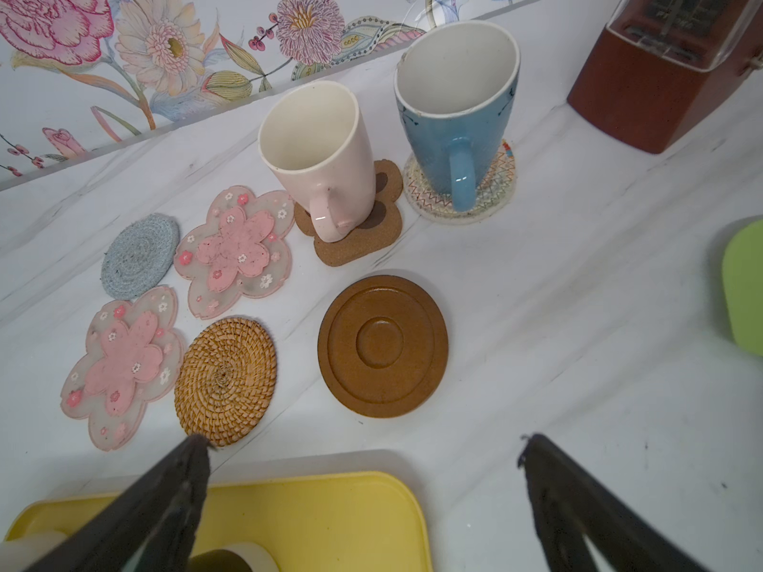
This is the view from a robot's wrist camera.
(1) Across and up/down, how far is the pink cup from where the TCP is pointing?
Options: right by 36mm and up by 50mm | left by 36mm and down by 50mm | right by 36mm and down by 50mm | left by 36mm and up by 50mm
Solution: left by 36mm and up by 50mm
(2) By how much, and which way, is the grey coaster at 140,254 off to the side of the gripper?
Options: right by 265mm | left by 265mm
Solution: left by 265mm
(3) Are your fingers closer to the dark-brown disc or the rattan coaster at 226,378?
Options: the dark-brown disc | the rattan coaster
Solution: the dark-brown disc
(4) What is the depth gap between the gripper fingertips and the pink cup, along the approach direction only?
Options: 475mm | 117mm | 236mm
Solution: 236mm
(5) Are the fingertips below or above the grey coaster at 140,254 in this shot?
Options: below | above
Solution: below
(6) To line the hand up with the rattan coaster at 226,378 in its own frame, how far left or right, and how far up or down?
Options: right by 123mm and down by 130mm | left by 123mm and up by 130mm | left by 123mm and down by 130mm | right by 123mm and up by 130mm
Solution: left by 123mm and down by 130mm
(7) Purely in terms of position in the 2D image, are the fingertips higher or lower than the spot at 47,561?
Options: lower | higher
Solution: higher
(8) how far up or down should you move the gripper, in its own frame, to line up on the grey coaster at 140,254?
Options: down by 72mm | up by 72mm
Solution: down by 72mm
